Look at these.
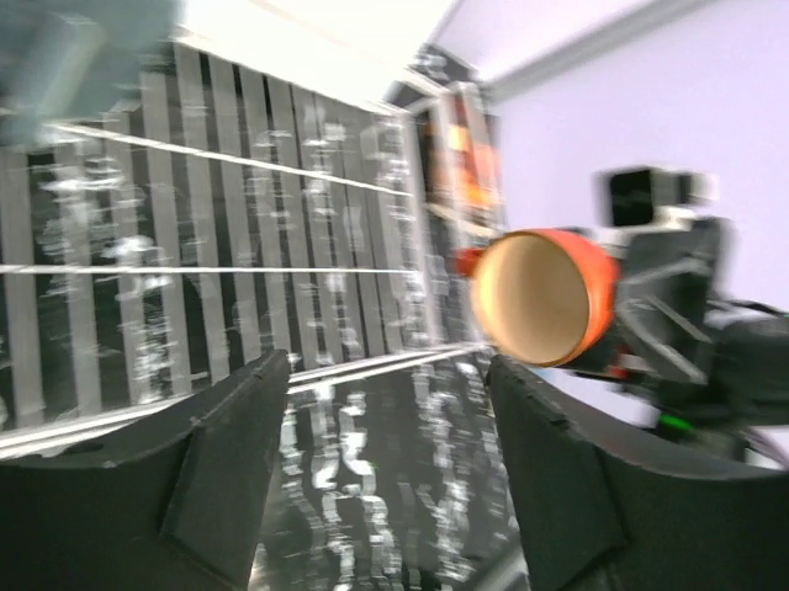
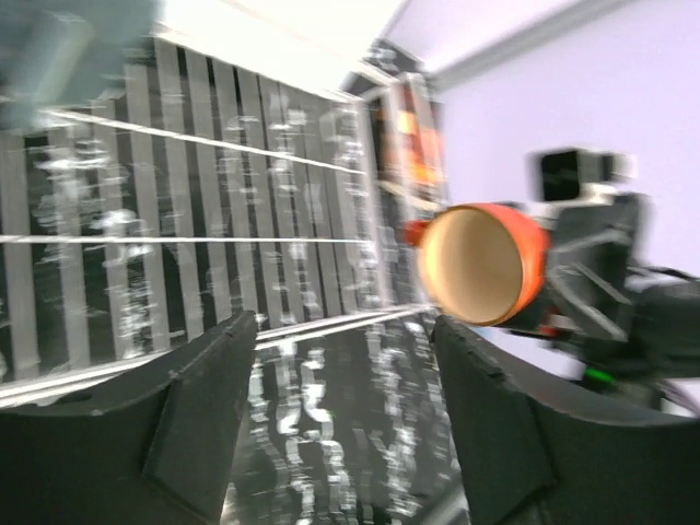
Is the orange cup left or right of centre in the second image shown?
right

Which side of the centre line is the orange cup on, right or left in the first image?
right

